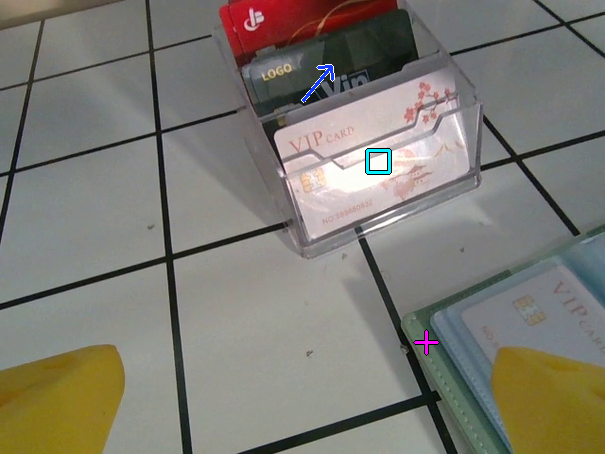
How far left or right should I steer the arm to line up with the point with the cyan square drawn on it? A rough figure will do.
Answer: 4cm right or so.
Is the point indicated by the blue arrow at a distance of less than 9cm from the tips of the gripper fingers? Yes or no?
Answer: No
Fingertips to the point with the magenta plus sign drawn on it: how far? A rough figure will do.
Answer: I'd put it at 8cm.
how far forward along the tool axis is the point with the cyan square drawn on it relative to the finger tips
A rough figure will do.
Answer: About 11cm along the axis.
